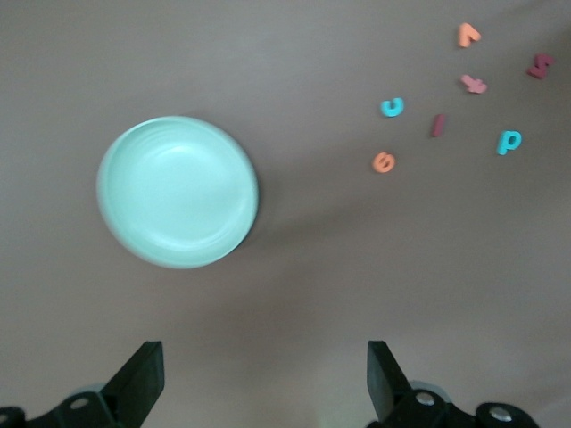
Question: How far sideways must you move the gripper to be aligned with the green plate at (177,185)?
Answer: 13.7cm left

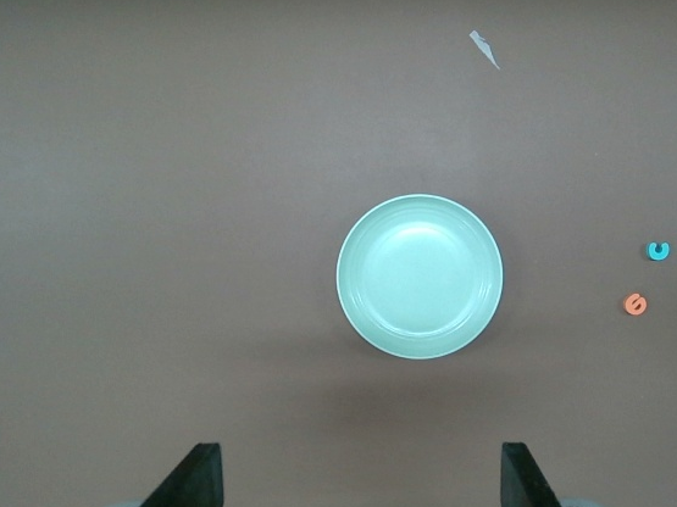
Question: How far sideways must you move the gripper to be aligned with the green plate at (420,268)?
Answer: 4.3cm right

